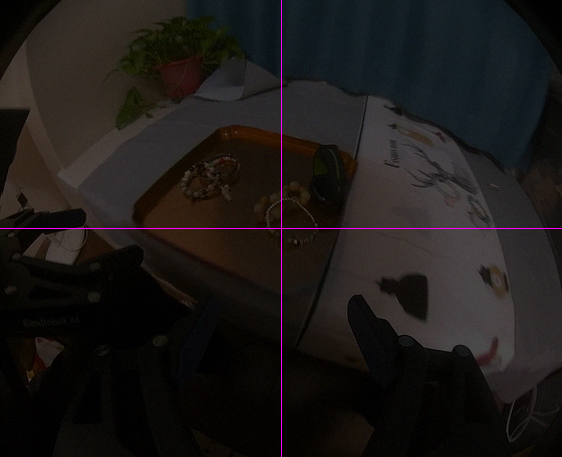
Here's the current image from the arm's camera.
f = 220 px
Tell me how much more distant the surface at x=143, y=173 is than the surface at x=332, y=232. 0.065m
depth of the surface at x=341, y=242 0.230m
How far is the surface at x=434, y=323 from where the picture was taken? 0.172m
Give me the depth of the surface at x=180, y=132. 0.386m
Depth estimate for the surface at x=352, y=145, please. 0.359m
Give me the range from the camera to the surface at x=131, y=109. 0.449m
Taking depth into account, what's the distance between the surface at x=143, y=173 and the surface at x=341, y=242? 0.328m
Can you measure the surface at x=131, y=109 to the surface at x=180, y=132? 0.299m
